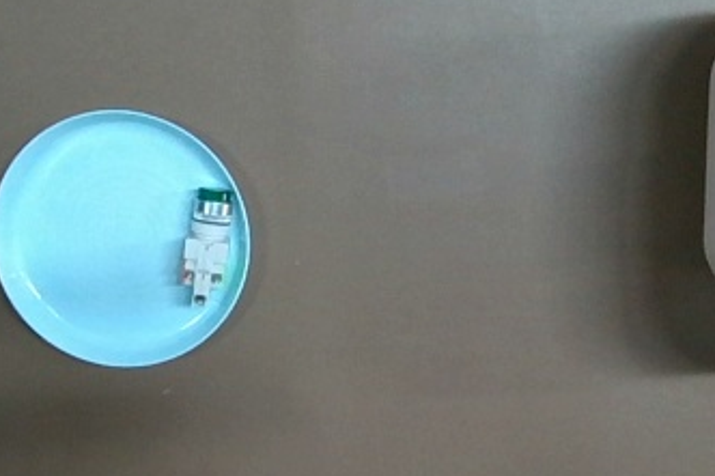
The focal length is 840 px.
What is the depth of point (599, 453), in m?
0.639
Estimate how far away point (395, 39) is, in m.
0.572
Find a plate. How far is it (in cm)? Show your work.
Position in the image: (95, 194)
Edge pixels: (119, 110), (119, 365)
Size in pixels = 365 − 110 = 255 px
Actual size ≈ 18.4 cm
Depth = focal length × actual size / size in pixels = 840 × 18.4 / 255 = 60.6 cm
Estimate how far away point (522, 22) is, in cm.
56.7
